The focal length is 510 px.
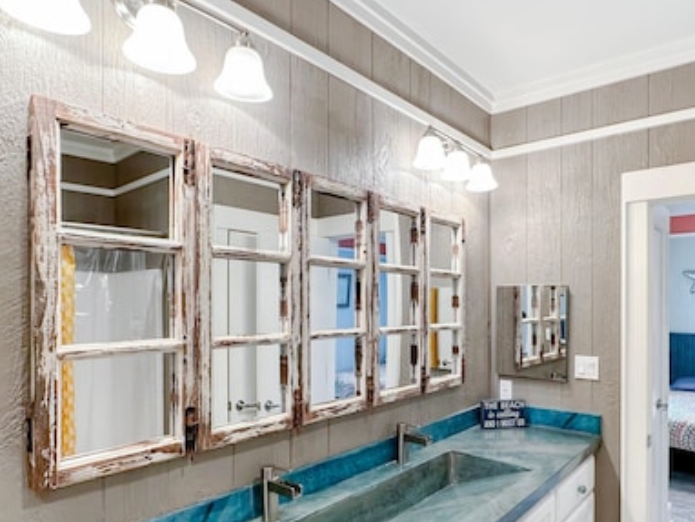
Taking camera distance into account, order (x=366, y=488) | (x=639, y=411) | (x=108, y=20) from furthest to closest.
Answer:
(x=639, y=411) > (x=366, y=488) > (x=108, y=20)

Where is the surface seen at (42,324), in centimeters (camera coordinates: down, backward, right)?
(14, -113, -63)

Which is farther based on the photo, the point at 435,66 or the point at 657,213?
the point at 657,213

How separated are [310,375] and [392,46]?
1392 mm

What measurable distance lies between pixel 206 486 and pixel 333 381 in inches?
21.7

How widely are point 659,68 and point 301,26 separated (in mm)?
1607

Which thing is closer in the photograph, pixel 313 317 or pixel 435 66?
pixel 313 317

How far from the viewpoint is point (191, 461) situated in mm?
1361

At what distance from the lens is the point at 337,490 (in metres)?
1.64

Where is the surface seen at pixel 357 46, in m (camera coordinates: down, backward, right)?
(-0.79, -2.03, 0.05)

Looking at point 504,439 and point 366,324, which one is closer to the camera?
point 366,324

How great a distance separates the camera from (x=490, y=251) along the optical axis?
2.71m

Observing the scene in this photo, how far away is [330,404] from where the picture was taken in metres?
1.71

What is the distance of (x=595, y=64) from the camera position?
240 cm

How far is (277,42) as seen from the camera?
172cm

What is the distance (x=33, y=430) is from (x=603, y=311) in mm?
2237

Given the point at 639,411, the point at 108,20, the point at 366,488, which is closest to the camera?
the point at 108,20

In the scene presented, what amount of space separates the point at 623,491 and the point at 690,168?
149 centimetres

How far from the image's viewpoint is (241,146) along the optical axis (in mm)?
1567

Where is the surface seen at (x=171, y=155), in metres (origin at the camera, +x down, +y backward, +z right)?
(-0.26, -1.40, -0.44)

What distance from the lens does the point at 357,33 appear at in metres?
2.04

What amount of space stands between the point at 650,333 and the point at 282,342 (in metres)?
1.74

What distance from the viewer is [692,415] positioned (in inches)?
157
